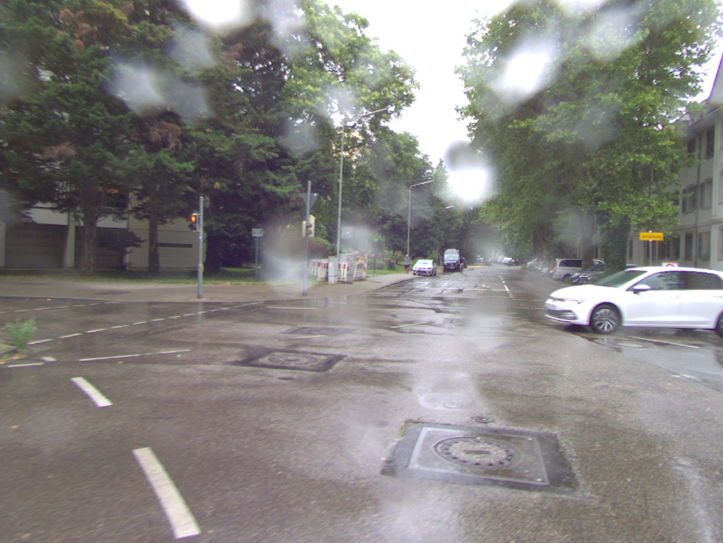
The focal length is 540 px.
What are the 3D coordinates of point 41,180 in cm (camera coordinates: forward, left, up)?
(2166, 1307, 358)

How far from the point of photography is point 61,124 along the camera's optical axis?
20.3 m

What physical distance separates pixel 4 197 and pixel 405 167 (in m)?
23.5

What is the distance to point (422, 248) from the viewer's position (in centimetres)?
7199

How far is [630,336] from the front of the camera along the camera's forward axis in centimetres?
1125

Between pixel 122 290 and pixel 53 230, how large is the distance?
17735 mm

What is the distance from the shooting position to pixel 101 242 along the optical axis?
97.8ft

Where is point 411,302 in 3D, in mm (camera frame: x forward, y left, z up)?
(18636, -1719, -1029)

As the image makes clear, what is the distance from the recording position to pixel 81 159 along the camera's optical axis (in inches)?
815

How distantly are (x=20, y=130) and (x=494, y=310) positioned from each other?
61.1ft

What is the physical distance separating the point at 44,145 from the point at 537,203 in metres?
36.2

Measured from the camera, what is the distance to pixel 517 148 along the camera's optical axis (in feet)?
128

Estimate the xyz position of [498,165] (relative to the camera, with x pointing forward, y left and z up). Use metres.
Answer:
(42.00, -10.64, 7.92)

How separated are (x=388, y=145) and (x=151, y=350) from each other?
2385cm

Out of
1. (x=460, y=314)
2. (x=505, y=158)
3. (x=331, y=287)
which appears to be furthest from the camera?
(x=505, y=158)

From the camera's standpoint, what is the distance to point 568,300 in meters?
12.0

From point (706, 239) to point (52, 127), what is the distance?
35.4 m

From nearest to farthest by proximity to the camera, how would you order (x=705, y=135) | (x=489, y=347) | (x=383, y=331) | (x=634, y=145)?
1. (x=489, y=347)
2. (x=383, y=331)
3. (x=634, y=145)
4. (x=705, y=135)

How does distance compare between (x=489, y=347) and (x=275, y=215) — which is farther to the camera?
(x=275, y=215)

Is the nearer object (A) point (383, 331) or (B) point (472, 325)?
(A) point (383, 331)

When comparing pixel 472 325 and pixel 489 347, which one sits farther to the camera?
pixel 472 325

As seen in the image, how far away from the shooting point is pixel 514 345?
929 centimetres

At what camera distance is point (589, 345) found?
31.4ft
